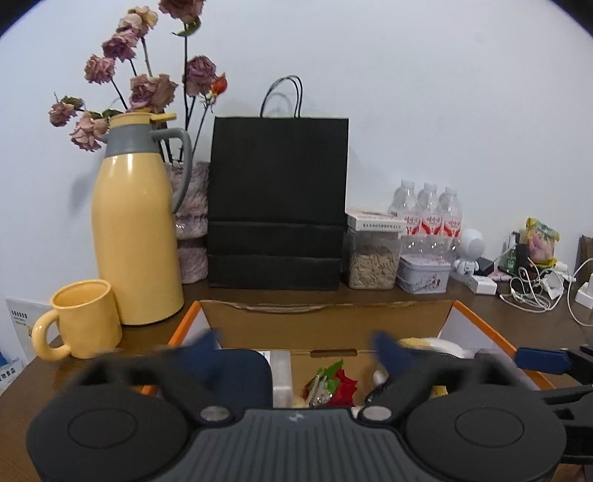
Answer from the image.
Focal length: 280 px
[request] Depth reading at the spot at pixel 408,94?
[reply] Roughly 20 in.
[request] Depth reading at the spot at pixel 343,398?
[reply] Roughly 8 in.
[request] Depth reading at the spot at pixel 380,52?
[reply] Roughly 19 in.
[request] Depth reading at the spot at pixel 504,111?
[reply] Roughly 20 in.
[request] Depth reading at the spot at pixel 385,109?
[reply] Roughly 21 in.
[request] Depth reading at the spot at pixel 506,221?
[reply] Roughly 24 in.
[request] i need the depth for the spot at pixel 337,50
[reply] The camera is 19 in from the spot at pixel 337,50.
